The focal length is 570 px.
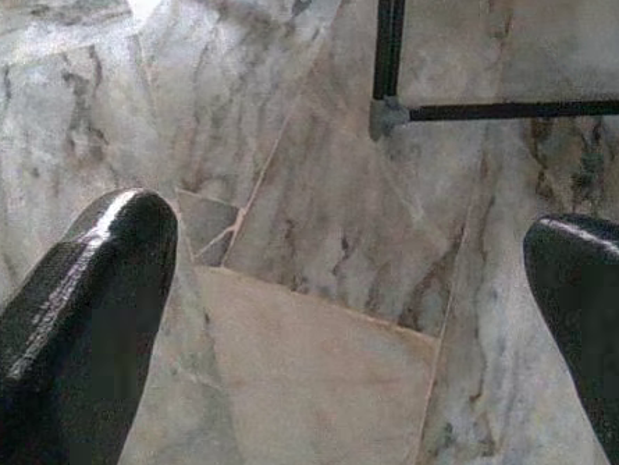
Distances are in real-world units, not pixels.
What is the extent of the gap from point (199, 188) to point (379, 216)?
263 millimetres

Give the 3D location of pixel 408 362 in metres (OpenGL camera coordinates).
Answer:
(0.126, -0.164, -0.726)

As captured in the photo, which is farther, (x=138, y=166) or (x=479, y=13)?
(x=479, y=13)

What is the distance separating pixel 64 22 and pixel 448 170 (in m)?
0.696

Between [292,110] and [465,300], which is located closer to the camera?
[465,300]

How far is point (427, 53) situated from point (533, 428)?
1.994 feet

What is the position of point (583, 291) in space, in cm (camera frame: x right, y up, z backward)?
(4.2, -0.9, -8.7)

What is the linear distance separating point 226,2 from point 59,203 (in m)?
0.463

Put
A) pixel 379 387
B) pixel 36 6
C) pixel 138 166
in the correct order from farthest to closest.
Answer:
pixel 36 6, pixel 138 166, pixel 379 387

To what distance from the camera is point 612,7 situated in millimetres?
1019

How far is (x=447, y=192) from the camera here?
83.6 centimetres

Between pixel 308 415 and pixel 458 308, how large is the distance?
0.240 metres

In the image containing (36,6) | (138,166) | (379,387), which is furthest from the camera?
(36,6)

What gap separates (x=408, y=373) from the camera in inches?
28.35

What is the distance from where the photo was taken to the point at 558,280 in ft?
0.307

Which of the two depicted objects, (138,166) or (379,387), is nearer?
(379,387)

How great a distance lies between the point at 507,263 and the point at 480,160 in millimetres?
170

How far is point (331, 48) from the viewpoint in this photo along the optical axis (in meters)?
0.956

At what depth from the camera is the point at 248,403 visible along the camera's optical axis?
703 millimetres

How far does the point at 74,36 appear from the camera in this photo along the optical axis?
955mm

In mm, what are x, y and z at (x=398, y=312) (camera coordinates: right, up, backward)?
(118, -105, -754)

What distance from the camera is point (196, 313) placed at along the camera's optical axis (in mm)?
749

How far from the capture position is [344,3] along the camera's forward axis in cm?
100.5
